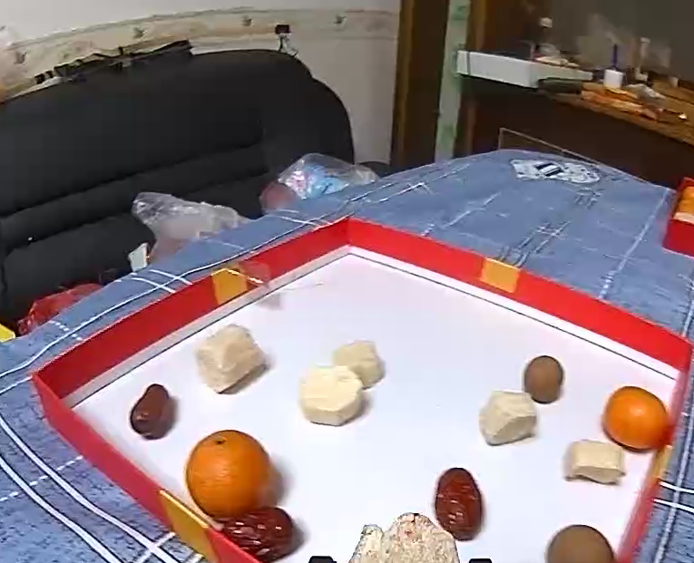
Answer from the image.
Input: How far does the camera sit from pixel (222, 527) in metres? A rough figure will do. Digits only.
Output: 0.18
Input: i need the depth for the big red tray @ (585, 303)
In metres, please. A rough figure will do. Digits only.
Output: 0.33
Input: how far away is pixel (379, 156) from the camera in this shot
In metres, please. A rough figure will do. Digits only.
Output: 1.69
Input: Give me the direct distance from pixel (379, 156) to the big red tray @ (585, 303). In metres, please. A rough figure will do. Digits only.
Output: 1.42
